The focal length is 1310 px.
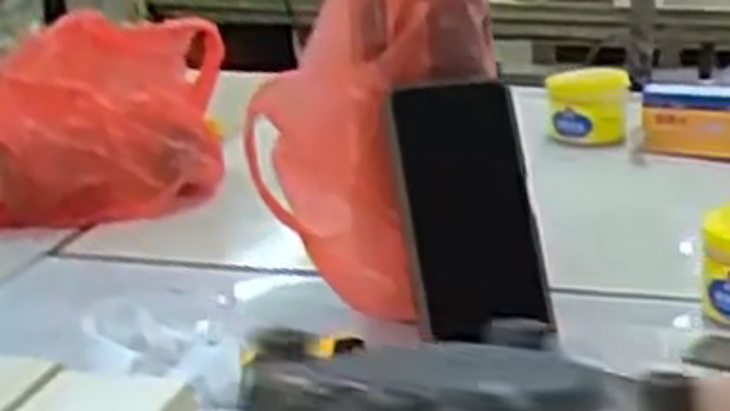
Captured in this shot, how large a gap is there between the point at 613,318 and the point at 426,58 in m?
0.213

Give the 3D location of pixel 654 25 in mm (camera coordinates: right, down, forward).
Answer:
(458, -285, 2041)

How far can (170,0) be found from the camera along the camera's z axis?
2.362 m

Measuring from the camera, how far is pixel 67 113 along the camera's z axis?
1.067 meters

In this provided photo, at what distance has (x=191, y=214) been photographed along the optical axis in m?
1.102

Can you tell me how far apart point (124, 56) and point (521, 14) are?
1.212 metres

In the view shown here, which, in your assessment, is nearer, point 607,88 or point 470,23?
point 470,23

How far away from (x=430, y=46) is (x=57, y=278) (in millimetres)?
317

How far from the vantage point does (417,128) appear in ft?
2.556

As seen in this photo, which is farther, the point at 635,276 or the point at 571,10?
the point at 571,10

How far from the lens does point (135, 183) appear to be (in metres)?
1.064

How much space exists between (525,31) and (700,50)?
1.108 feet

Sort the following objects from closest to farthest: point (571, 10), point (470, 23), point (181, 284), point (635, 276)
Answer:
point (470, 23), point (181, 284), point (635, 276), point (571, 10)

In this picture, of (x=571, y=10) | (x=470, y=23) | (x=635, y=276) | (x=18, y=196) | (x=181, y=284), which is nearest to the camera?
(x=470, y=23)

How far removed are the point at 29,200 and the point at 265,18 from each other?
125.5 cm

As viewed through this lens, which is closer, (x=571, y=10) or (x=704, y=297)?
(x=704, y=297)

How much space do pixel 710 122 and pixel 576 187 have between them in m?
0.135

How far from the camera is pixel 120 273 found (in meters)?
0.923

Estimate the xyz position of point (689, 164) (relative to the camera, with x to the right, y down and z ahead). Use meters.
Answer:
(0.296, -0.038, 1.177)

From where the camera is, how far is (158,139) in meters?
1.077

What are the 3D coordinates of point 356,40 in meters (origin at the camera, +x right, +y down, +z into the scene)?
(-0.005, -0.098, 0.782)

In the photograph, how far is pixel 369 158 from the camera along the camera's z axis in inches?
31.08

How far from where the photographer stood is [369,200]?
0.784 metres
